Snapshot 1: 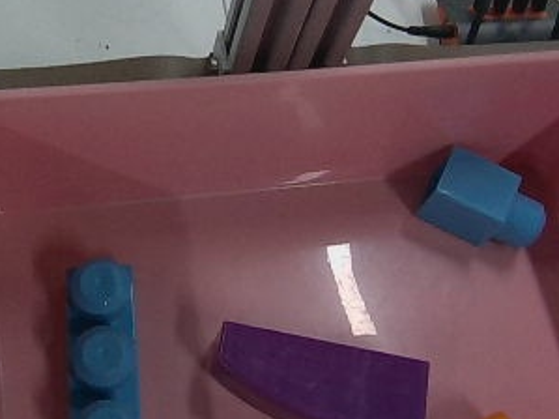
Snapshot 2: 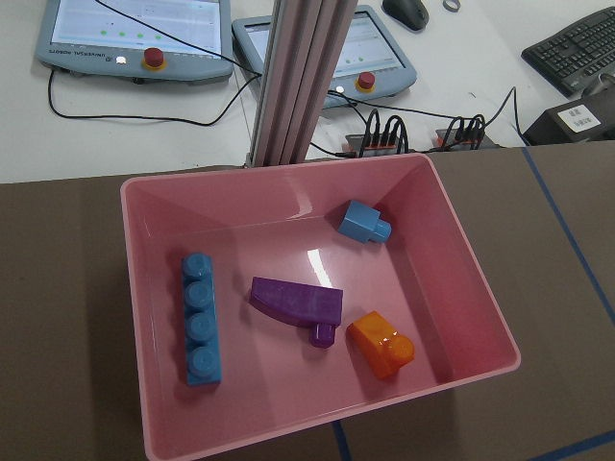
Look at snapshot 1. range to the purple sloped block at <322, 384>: 39 centimeters.
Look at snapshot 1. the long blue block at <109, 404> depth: 36 centimeters.
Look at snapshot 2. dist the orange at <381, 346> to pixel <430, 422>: 10 centimeters.
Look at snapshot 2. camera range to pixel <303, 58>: 40 centimeters.
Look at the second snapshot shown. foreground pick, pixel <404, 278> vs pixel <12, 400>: Pixel <12, 400>.
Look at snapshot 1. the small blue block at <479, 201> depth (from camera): 45 centimeters.
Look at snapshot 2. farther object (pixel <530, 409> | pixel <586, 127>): Pixel <586, 127>.
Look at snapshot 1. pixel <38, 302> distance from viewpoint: 41 centimeters.
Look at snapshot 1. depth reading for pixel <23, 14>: 61 centimeters.
